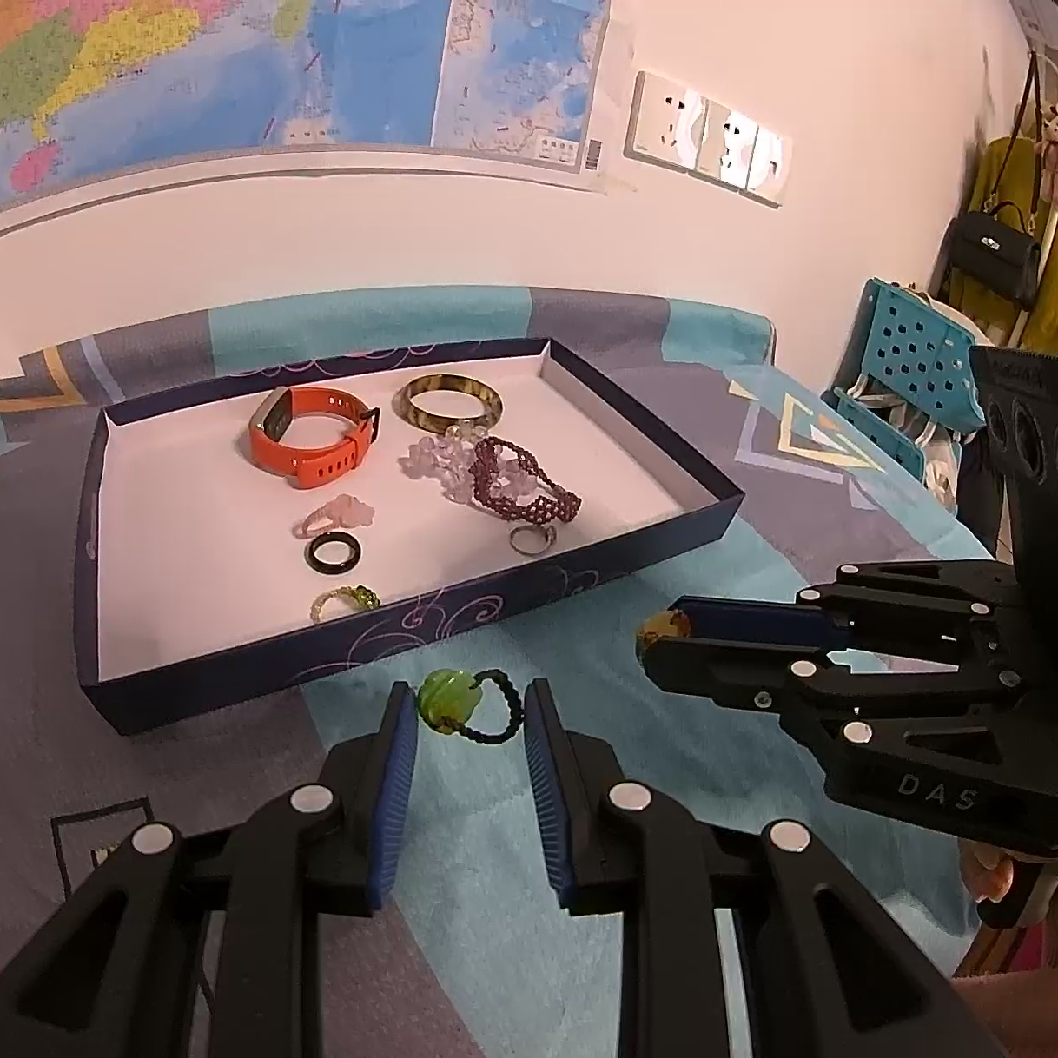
Q1. Determine the bigger item in real life: the green bead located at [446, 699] or the orange watch.
1. the orange watch 2. the green bead
A1. 1.

Q2. Is the green bead down or up from the orange watch, going by the image?
1. down 2. up
A2. 1.

Q3. Does the orange watch lie farther from the camera than the green bead, or closer to it?
1. farther 2. closer
A3. 1.

